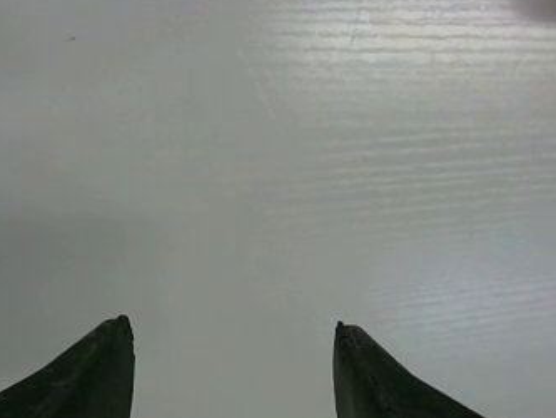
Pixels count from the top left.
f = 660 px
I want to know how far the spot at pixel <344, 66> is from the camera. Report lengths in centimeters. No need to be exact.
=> 27 cm
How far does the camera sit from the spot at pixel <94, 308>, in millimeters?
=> 268 mm
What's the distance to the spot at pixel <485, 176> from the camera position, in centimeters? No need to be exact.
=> 29 cm
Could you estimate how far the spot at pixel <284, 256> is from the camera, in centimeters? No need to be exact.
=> 28 cm
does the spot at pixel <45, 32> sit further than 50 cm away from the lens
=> no
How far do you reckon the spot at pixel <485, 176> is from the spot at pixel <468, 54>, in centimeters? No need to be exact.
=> 5 cm
